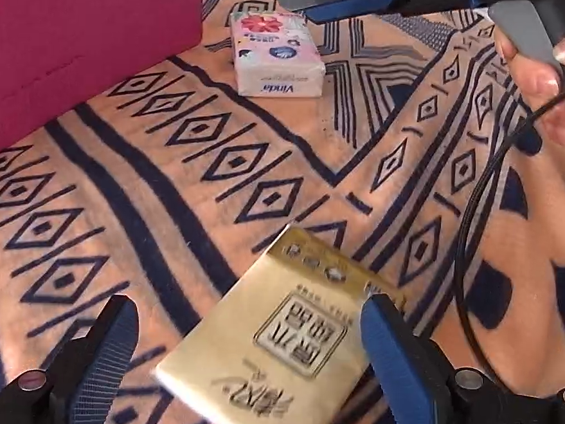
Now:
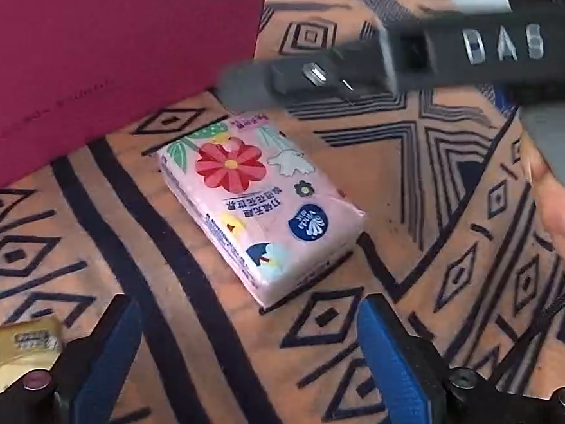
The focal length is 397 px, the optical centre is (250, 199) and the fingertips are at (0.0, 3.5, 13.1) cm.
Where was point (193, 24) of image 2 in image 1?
[144, 5]
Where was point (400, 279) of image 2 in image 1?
[337, 170]
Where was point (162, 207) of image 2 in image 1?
[135, 140]
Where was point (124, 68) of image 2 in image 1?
[93, 44]
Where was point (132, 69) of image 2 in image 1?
[100, 44]
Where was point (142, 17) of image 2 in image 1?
[102, 3]
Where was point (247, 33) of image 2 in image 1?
[191, 10]
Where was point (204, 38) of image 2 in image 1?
[155, 17]
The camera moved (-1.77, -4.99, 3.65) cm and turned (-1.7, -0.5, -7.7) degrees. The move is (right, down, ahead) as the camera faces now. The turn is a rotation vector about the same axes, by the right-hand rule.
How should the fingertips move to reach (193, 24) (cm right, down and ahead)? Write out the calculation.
Same point in image 1: (144, 5)
Lens distortion: too large to triangulate
Depth ~ 18.0 cm
Right of the camera ~ -2.8 cm
Down from the camera ~ -8.6 cm
From the fingertips = (right, down, depth) - fingertips = (-2.8, -8.6, 18.0) - (0.0, 3.5, 13.1) = (-2.8, -12.1, 4.9) cm
Between the fingers? no
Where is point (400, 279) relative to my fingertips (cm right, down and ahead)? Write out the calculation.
Same point in image 1: (337, 170)
Lens distortion: small
With the camera's turn undone = (337, 170) rotated by (1.7, 0.5, 7.7) degrees = (345, 170)
Shift in y = 170 - 279 = -109 px
Pixels from centre = 170 - 199 = -29 px
Depth = (focal length * move down - pixels from centre * move ahead) / shift = (397 * (-4.99) - (-29) * 3.65) / (-109) = (-1981.03 - (-105.85)) / (-109) = -1875.18 / (-109) = 17.2 cm
Right of the camera ~ 6.9 cm
Down from the camera ~ 3.7 cm
From the fingertips = (right, down, depth) - fingertips = (6.9, 3.7, 17.2) - (0.0, 3.5, 13.1) = (6.9, 0.2, 4.1) cm
Between the fingers? no
